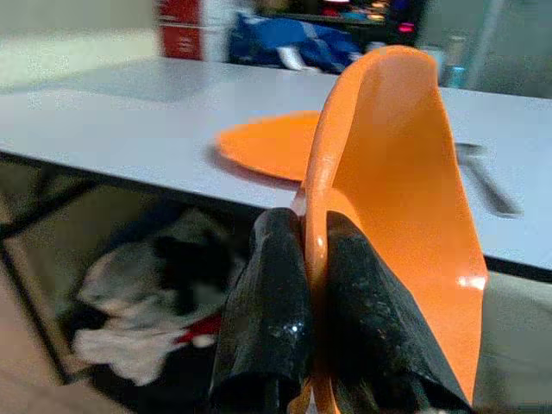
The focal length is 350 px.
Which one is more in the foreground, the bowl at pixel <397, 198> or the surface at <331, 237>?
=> The surface at <331, 237>
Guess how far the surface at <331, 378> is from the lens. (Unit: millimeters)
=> ~65 millimeters
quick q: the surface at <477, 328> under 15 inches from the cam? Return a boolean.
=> True
